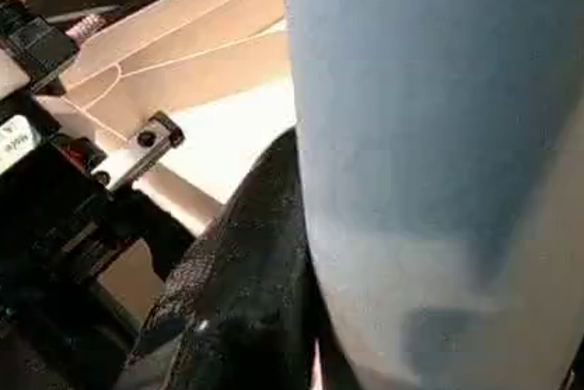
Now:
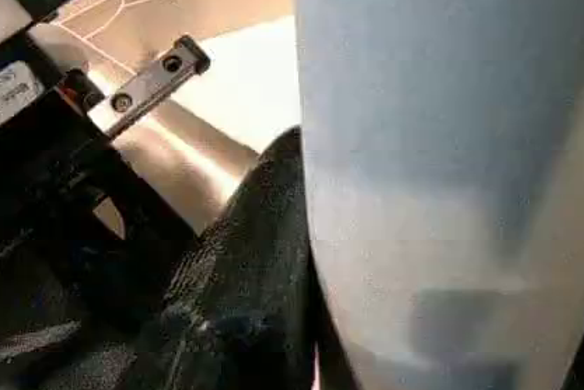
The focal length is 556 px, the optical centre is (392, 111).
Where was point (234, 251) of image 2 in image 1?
on the gripper
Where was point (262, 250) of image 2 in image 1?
on the gripper
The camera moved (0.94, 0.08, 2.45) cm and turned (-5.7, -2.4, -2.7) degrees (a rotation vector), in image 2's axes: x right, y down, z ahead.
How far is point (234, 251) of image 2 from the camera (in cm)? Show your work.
In image 1: it moves with the camera, so can't triangulate
Depth ≈ 6.4 cm
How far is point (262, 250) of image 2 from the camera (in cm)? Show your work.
In image 1: it moves with the camera, so can't triangulate
Depth ≈ 6.4 cm
